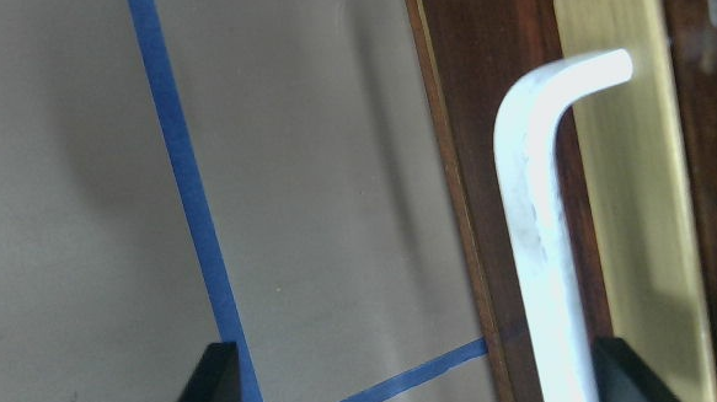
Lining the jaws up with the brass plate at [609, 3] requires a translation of 2 in to the right and 4 in up.
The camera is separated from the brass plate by 6 in.
